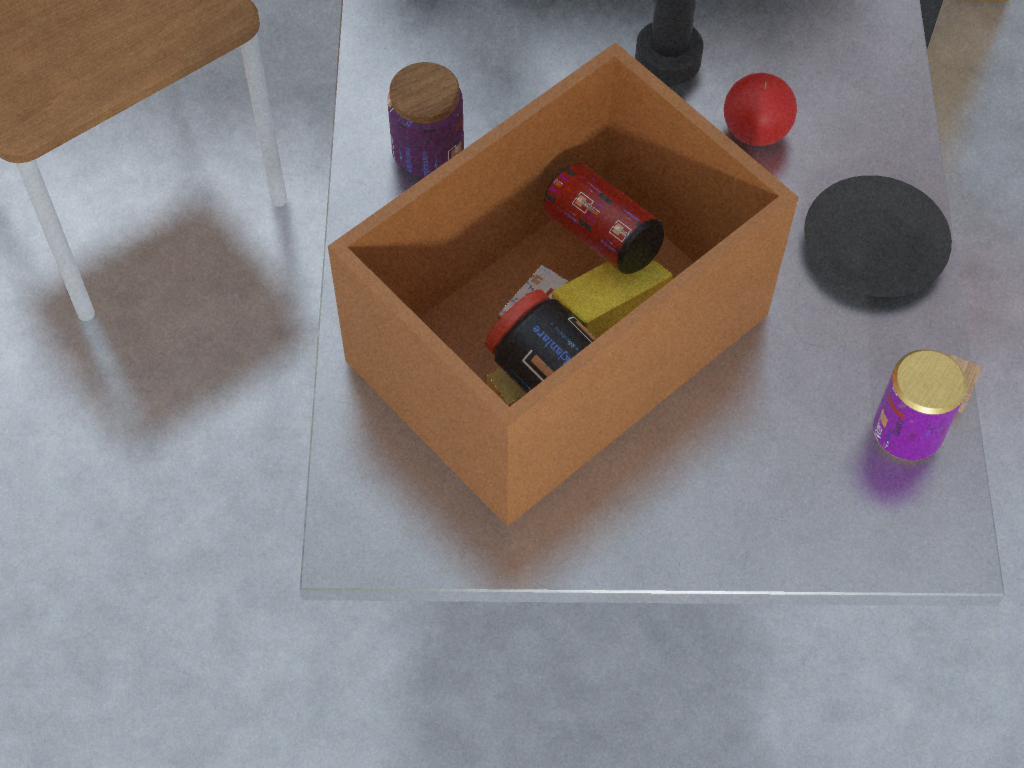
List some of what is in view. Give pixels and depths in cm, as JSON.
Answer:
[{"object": "plate", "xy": [878, 236], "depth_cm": 192.0}, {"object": "jar", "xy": [425, 117], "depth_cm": 186.4}]

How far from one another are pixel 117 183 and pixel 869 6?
1422 mm

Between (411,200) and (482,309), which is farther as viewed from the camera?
(482,309)

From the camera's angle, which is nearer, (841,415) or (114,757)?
(841,415)

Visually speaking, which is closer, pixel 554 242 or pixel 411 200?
pixel 411 200

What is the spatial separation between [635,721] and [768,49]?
1.005 m

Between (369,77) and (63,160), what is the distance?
3.732 ft

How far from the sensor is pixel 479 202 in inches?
70.01

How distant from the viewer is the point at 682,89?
6.644 ft

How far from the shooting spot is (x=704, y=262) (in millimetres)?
1644

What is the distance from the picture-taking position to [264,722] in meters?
2.501

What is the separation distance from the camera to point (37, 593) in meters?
2.597

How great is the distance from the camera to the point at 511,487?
1.677 m

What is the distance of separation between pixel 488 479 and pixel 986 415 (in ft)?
4.313

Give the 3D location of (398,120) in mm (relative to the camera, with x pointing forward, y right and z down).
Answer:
(1883, -124, -288)

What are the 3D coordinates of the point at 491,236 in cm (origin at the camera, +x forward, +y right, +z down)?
(185.2, -2.2, -15.8)

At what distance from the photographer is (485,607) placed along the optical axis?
2591 millimetres

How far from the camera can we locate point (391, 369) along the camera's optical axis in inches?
68.15
